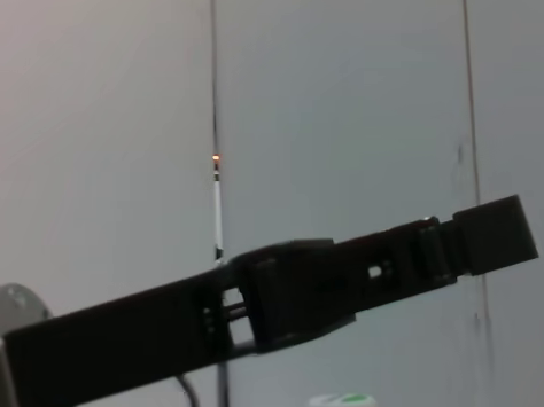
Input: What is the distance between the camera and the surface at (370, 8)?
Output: 27.0 in
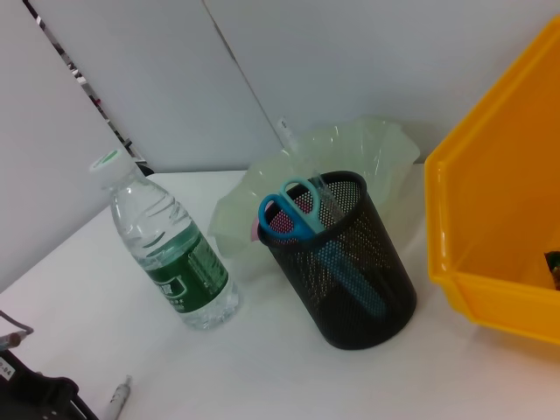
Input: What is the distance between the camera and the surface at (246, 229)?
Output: 21.9 in
